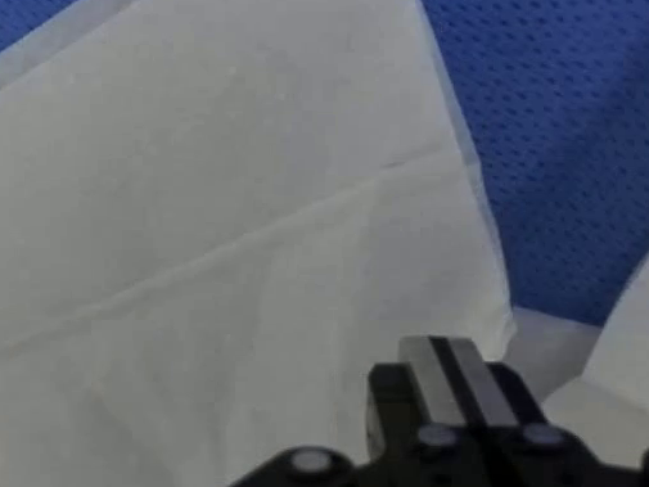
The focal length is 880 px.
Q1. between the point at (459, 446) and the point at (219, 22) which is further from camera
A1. the point at (219, 22)

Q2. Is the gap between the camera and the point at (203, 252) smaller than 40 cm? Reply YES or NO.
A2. YES

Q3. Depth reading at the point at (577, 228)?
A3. 22.4 cm

